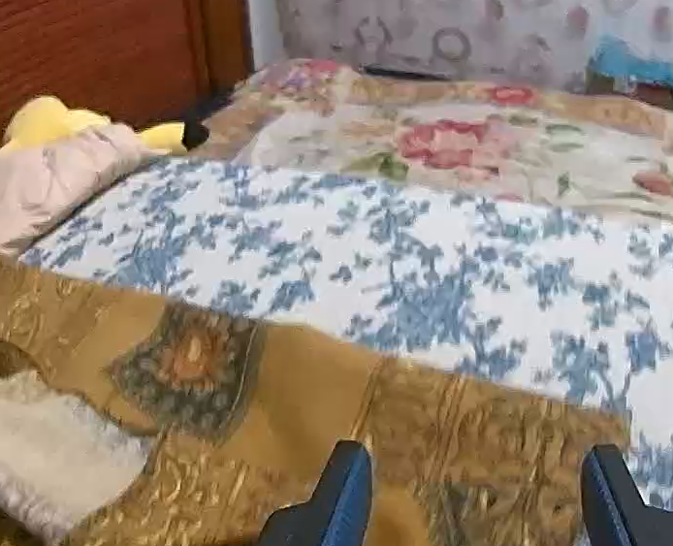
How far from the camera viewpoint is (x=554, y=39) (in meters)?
1.972

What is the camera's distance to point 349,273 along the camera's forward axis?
1.367 feet

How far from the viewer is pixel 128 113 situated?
54.45 inches

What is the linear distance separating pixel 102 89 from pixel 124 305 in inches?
42.55

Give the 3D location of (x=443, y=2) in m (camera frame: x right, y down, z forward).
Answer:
(0.363, -1.032, 2.090)

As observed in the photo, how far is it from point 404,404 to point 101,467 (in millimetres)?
151

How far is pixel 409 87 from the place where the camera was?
156.0cm

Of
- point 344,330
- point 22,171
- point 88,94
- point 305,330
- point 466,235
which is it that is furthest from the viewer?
point 88,94

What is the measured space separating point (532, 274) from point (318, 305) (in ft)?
0.476

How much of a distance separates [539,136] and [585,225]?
0.927 m

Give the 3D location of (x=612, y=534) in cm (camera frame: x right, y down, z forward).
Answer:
(4.1, 4.1, 7.9)

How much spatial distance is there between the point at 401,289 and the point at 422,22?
2.045 m

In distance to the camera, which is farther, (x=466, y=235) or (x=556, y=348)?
(x=466, y=235)

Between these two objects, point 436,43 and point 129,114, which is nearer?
point 129,114

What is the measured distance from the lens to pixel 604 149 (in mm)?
1198

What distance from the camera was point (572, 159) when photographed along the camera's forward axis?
1.164m

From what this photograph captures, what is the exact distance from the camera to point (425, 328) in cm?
35.9

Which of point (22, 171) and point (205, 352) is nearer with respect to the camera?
point (205, 352)

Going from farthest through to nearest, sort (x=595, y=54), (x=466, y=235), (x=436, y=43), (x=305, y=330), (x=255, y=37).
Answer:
(x=255, y=37), (x=436, y=43), (x=595, y=54), (x=466, y=235), (x=305, y=330)

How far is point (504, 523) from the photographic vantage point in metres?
0.216

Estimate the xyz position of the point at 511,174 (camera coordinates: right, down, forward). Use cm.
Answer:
(33.8, -19.7, 112.7)

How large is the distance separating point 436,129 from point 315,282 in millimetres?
1017

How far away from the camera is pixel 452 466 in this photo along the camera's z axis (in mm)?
243
